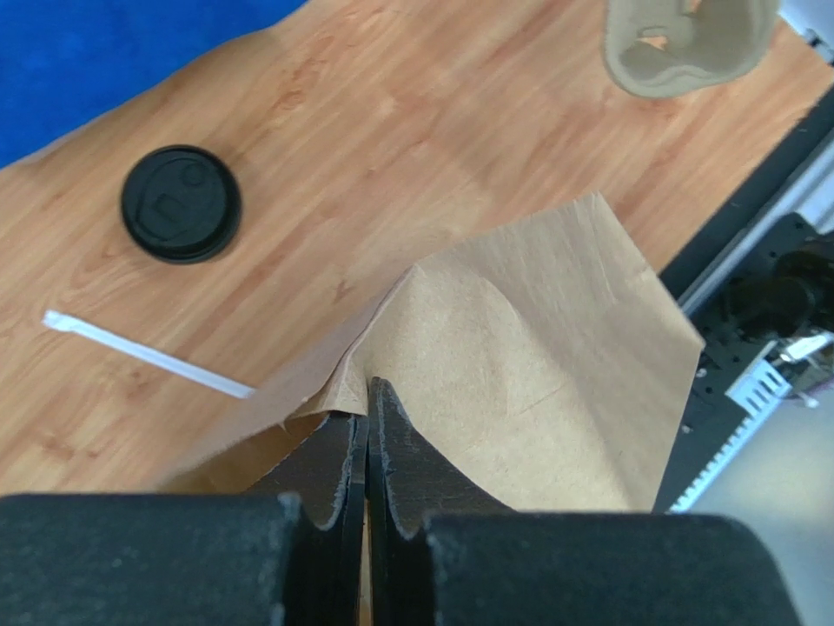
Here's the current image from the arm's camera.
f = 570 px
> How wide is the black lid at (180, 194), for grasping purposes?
It measures about 8.4 centimeters.
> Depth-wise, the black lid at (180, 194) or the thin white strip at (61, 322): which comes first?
the black lid
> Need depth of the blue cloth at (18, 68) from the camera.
The depth is 38.3 centimeters.
